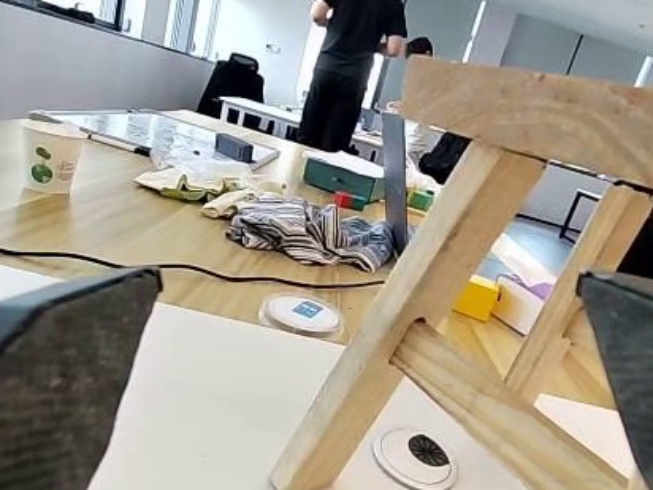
[request] How far does the camera sit from pixel (580, 449)? Give it in m.
[reply] 0.152 m
[request] how far is pixel (127, 184) from pixel (373, 403) in real life
Give it in m.
[reply] 0.714 m
[request] Pixel (343, 294) to pixel (633, 165), how far? Give it in m.
[reply] 0.506 m
[request] Say the depth of pixel (127, 184). Give it in m.
[reply] 0.839 m
[request] how much deeper in the frame is pixel (92, 194) than pixel (584, 395)
Give it in m.
[reply] 0.222 m
[request] Please tell me the depth of pixel (343, 294) as seen from the camera. Give it in m.
[reply] 0.621 m
[request] If I'm looking through this camera, how far away is pixel (633, 165)? Give it in m.
[reply] 0.126 m
[request] How distant is pixel (584, 395) from pixel (580, 449)? Give it in m.
[reply] 0.434 m
